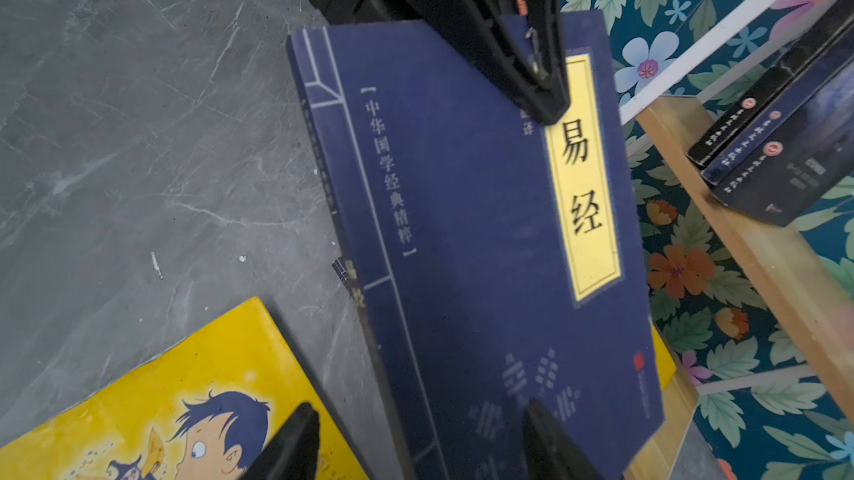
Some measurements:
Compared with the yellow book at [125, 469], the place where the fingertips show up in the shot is higher.
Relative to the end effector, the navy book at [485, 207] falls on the right.
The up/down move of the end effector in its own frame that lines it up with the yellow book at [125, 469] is 10 cm down.
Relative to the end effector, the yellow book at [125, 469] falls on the left.
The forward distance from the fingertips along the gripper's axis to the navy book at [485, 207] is 5 cm.
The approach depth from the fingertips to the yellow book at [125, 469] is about 4 cm.
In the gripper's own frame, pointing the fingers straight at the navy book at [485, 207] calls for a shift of 3 cm right and 4 cm up.
